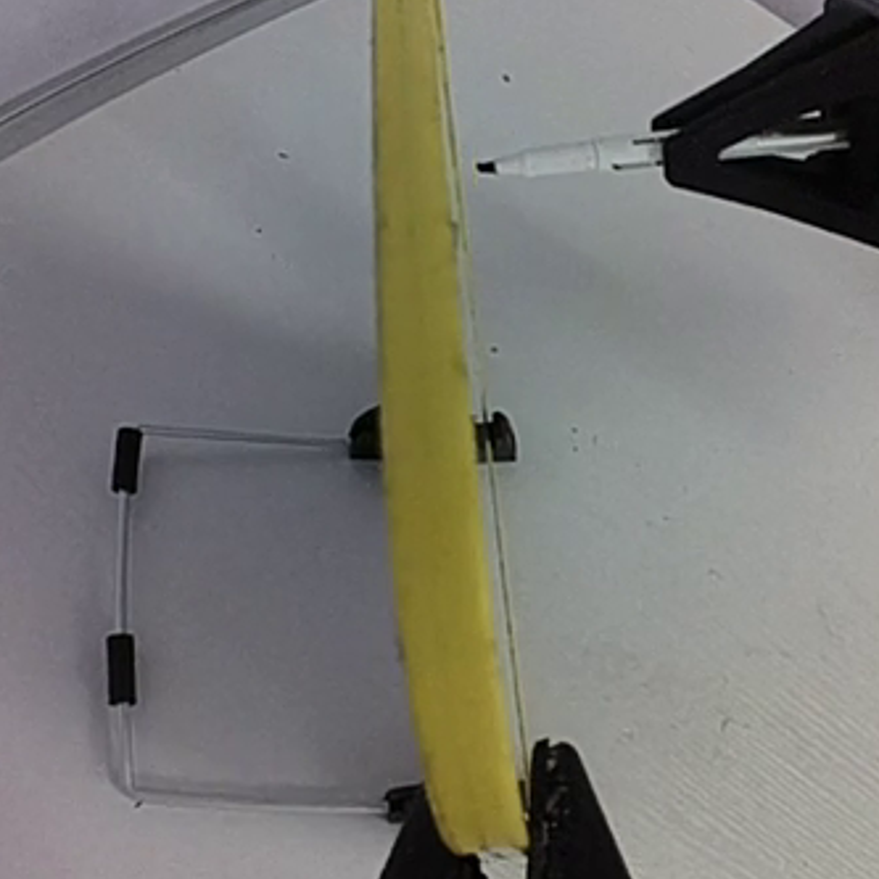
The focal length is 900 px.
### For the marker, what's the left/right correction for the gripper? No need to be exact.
right: 26 mm

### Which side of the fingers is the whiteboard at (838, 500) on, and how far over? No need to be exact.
right: 170 mm

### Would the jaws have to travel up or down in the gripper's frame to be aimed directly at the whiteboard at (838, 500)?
down

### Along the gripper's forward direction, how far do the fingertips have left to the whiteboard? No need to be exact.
roughly 301 mm

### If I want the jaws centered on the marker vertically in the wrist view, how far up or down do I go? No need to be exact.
up: 21 mm

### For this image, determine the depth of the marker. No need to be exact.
roughly 254 mm

